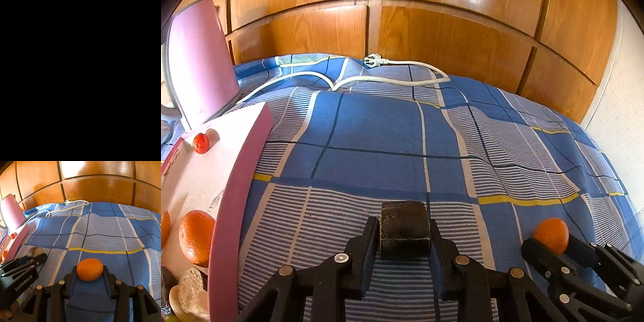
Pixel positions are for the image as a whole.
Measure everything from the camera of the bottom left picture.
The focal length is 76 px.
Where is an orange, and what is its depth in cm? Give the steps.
Position in the image: (90, 269)
Edges: (76, 269), (103, 269)
Span in pixels = 103 - 76 = 27 px
Actual span ~ 3.8 cm
Depth = focal length * actual span / span in pixels = 76 * 3.8 / 27 = 10.7 cm
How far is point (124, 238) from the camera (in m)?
0.17
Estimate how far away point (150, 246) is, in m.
0.14
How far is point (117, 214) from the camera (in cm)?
25.2
